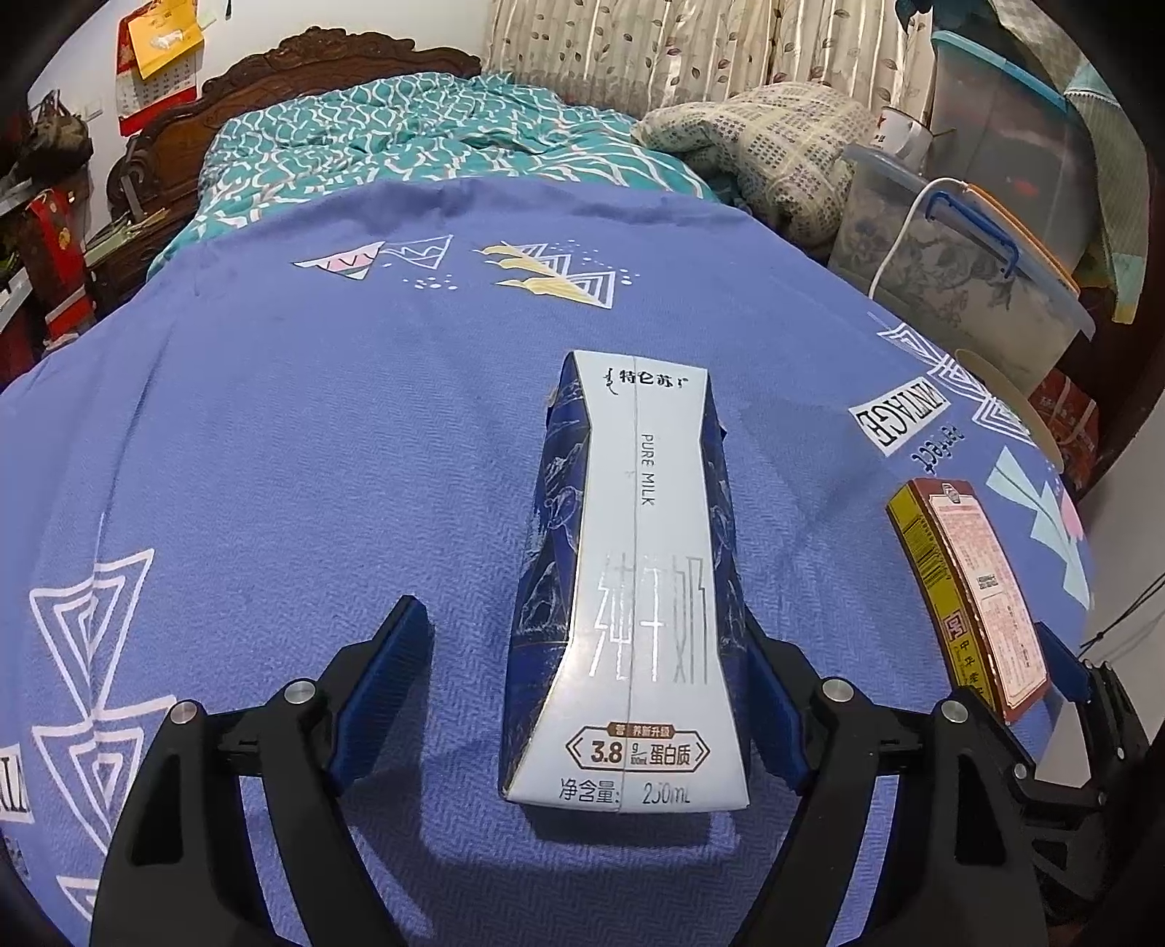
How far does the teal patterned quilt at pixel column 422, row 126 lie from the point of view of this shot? 38 inches
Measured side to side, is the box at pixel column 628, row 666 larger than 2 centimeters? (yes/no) yes
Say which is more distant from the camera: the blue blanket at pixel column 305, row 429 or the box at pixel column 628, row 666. the blue blanket
